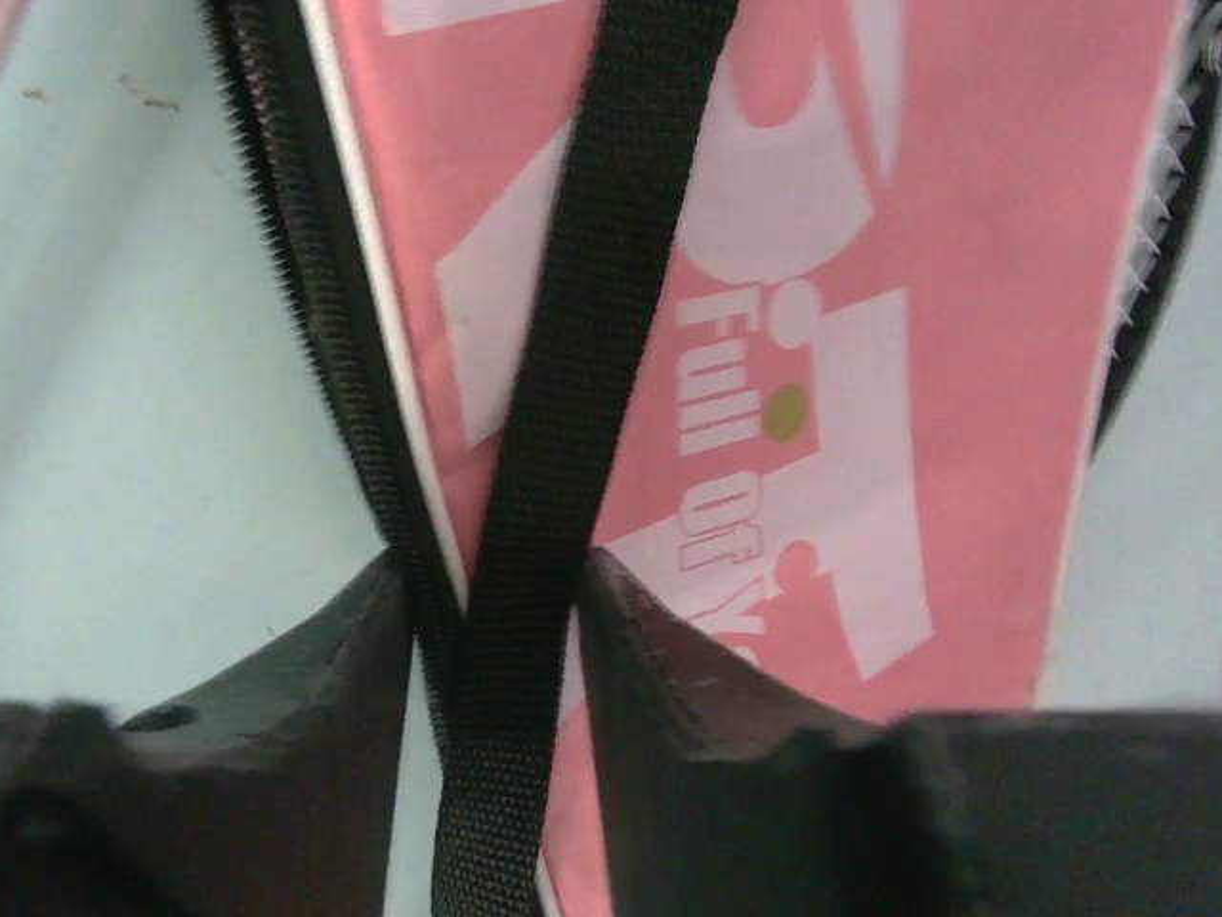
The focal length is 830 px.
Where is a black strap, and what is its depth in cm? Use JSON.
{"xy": [659, 39], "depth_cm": 13.8}
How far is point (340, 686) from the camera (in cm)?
9.8
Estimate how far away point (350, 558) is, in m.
0.15
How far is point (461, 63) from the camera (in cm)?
12.9
